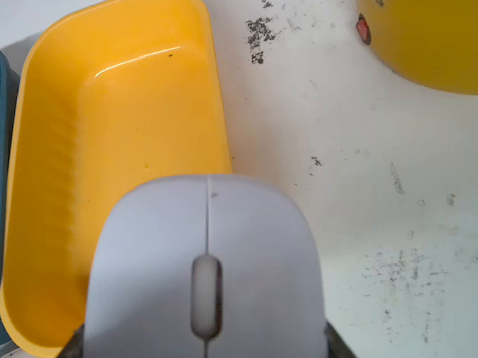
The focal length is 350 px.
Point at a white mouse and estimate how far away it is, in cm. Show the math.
Location: (205, 344)
Edges: (85, 315), (324, 314)
Size in the image = √((324 - 85)² + (315 - 314)²) = 239 px
Real size ≈ 5.4 cm
Distance = focal length × real size / size in the image = 350 × 5.4 / 239 = 7.9 cm
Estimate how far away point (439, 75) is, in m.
0.232
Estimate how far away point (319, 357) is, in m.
0.076
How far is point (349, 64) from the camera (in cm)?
28.1
